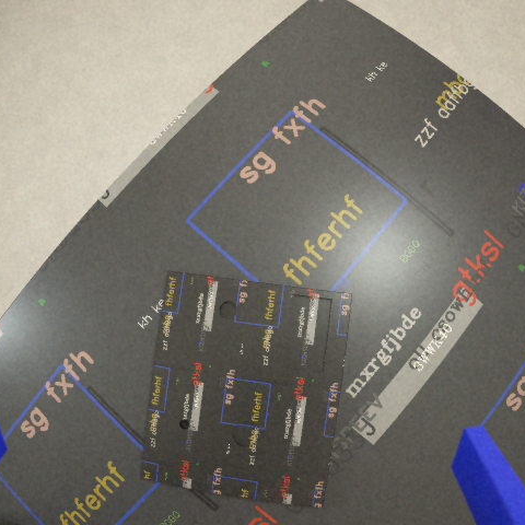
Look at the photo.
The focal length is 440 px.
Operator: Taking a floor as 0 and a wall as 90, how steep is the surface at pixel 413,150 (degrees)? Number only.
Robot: 0
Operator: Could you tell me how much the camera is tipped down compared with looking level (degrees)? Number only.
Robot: 79
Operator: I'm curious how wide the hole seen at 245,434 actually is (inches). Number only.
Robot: 1
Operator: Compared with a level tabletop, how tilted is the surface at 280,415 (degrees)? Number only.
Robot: 0
